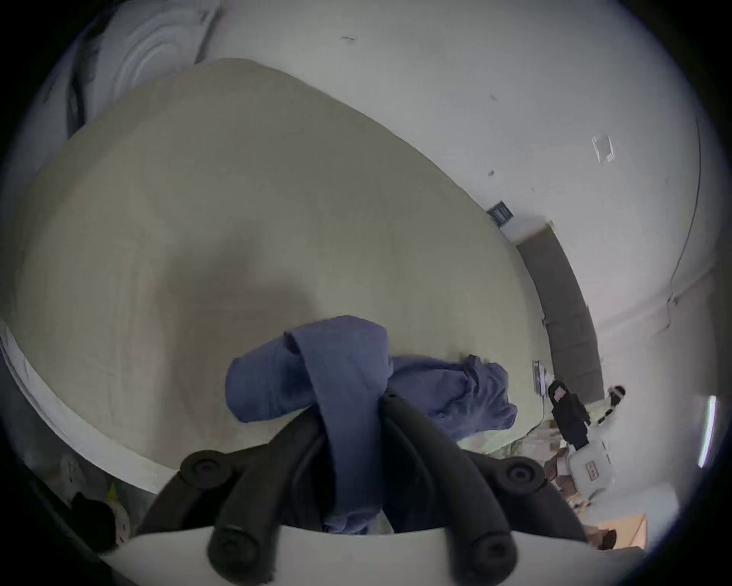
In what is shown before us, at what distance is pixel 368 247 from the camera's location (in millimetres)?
374

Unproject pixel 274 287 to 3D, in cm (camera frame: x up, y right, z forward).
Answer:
(0.8, -11.5, 25.3)

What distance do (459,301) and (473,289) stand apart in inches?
4.39

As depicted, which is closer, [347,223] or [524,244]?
[347,223]

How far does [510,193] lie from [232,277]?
142.3cm

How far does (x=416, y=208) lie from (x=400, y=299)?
0.30 m

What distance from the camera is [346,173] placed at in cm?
43.1

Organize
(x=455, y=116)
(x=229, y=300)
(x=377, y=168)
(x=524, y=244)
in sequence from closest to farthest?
(x=229, y=300) < (x=377, y=168) < (x=455, y=116) < (x=524, y=244)

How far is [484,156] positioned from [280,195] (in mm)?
1085

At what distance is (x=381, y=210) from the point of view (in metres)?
0.44

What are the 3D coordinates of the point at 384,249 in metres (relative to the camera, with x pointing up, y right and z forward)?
(0.083, 0.033, 0.398)

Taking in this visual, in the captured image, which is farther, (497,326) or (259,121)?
(497,326)

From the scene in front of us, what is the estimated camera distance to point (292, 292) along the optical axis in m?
0.27

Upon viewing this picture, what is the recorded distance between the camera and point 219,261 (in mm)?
221

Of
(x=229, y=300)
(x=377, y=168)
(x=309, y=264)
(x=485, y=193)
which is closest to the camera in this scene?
(x=229, y=300)

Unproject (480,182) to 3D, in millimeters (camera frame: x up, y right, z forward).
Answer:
(626, 641, 1005)

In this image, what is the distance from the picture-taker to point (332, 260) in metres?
0.32

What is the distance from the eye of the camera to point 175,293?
0.18 m

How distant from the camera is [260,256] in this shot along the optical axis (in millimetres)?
255

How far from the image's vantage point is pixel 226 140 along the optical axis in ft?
0.91

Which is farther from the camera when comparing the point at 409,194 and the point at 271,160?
the point at 409,194

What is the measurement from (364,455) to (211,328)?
20.7 cm

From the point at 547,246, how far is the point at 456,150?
84.9cm
